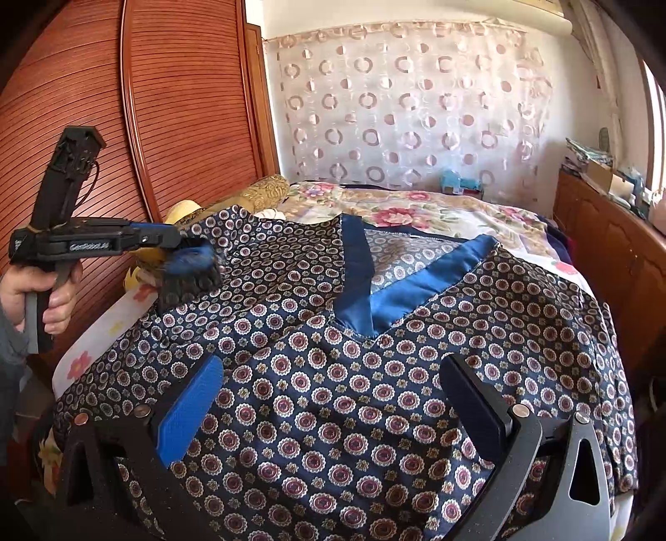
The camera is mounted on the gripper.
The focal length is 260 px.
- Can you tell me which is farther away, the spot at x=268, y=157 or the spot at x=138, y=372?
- the spot at x=268, y=157
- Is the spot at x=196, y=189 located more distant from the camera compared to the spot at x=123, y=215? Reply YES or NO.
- YES
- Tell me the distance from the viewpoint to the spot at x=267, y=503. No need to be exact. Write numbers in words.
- one hundred sixteen millimetres
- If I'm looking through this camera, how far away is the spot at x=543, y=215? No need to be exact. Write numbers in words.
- one thousand four hundred forty-seven millimetres
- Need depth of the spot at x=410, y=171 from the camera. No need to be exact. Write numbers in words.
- one thousand seven hundred eighty-six millimetres
